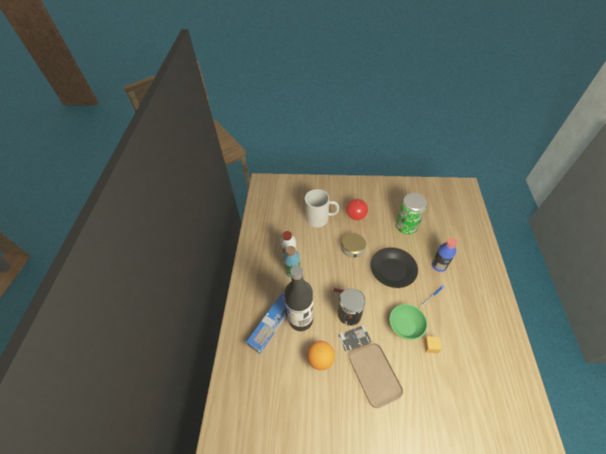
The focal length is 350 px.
Operator: Depth reading at the bottle @ (445, 255)?
Robot: 1.097 metres
Operator: how far between the bowl @ (408, 321) and the bottle @ (445, 255)
Robot: 0.234 metres
Operator: I wonder if point (272, 144) is further away from the camera than the can @ (353, 245). Reply YES or NO.
Robot: YES
Operator: Quick one: depth of the bowl @ (408, 321)?
Robot: 1.070 metres
Operator: What's the range from the camera to point (320, 200)?
Robot: 1.298 metres
Operator: Tell me the distance from the viewpoint to the jar @ (410, 213).
Robot: 1.170 metres
